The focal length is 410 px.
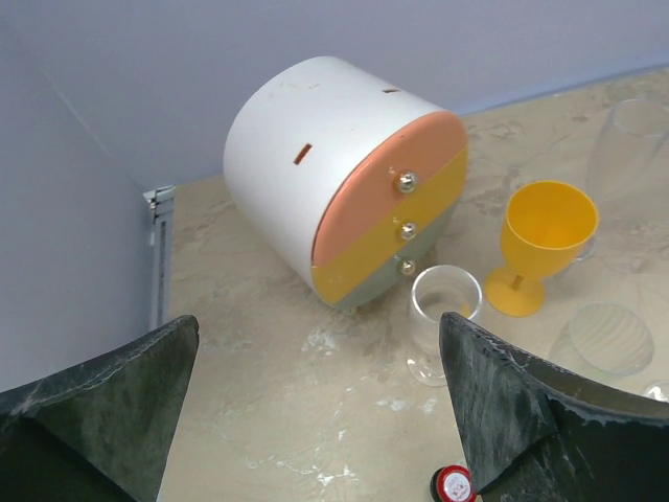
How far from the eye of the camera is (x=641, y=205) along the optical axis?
0.570m

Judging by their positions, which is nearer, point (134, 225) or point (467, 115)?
point (134, 225)

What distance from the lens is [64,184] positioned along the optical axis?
1.681 ft

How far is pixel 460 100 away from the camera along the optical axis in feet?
2.339

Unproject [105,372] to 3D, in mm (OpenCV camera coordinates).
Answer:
(-54, 27, 92)

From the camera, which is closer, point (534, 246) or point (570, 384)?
point (570, 384)

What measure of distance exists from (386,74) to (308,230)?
15.63 inches

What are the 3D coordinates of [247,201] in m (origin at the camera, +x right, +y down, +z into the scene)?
(-0.101, -0.058, 0.442)

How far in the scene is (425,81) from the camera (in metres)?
0.667

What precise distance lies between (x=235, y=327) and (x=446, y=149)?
0.357 m

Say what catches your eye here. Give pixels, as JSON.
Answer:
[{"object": "clear tumbler", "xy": [427, 326]}]

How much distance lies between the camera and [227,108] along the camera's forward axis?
0.634m

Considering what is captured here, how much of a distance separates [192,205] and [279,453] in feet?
1.391

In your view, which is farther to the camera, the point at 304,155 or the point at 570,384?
the point at 304,155

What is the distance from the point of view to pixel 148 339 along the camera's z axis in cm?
11.7

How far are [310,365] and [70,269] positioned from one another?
1.027 ft

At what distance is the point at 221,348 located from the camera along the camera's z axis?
0.544 m

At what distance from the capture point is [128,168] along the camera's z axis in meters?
0.681
